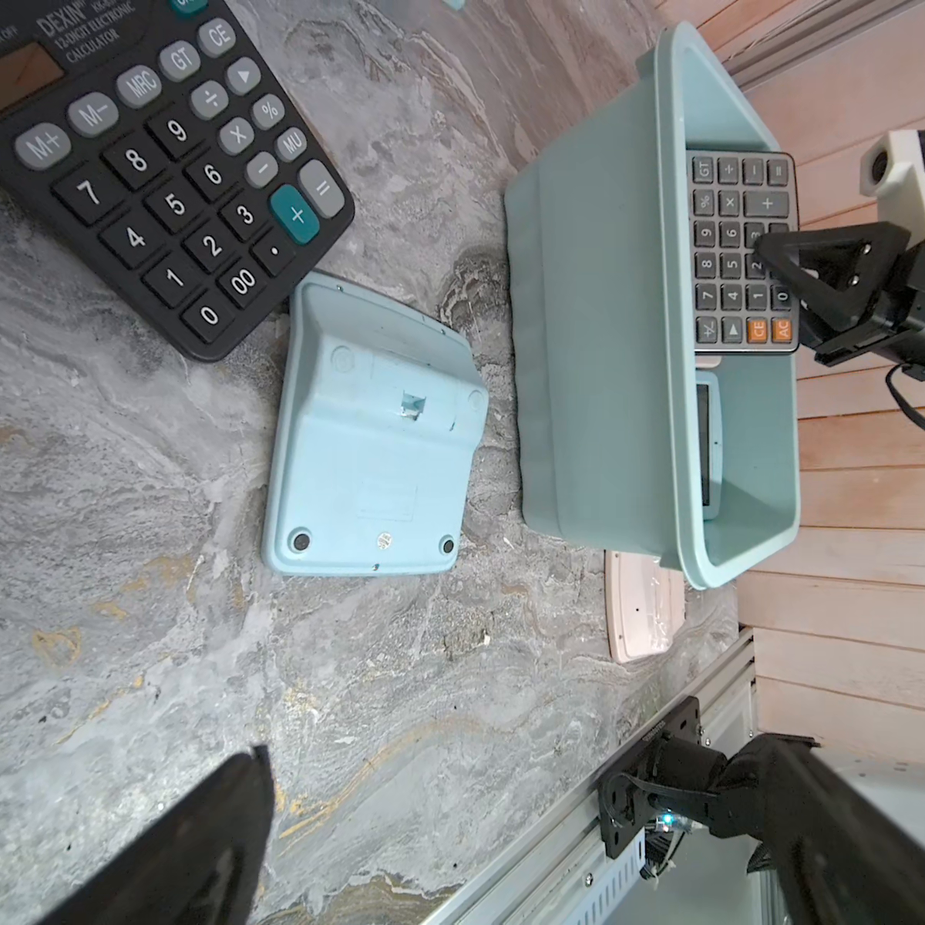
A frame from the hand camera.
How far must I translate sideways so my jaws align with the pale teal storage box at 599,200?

right by 49 mm

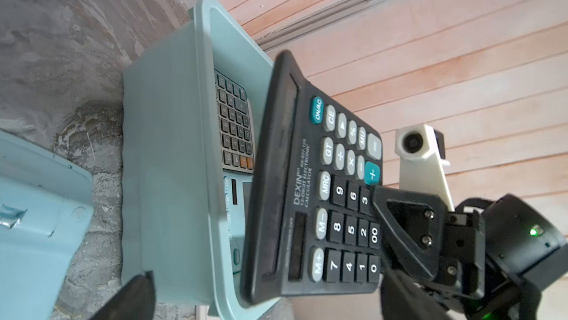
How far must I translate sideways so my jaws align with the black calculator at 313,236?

right by 27 mm

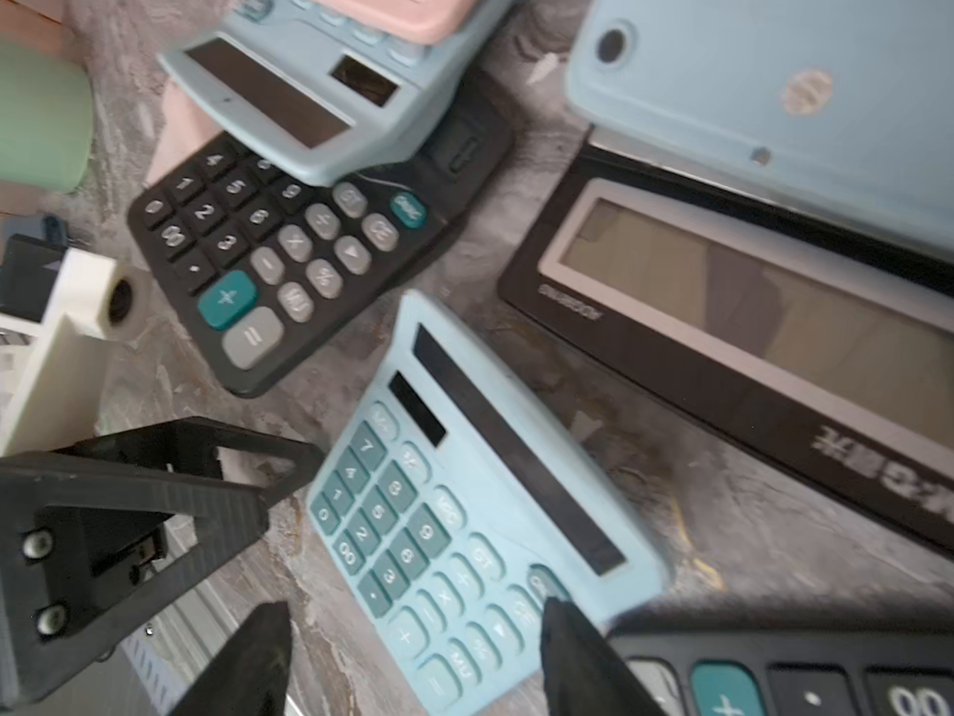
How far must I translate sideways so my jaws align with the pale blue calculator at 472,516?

right by 19 mm

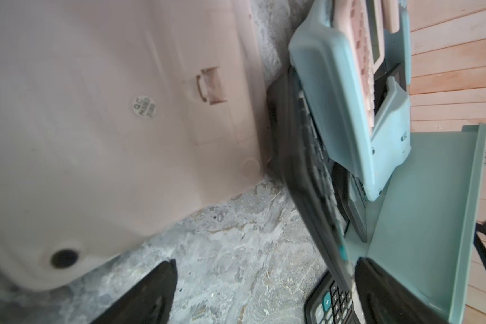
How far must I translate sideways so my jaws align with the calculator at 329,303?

right by 93 mm

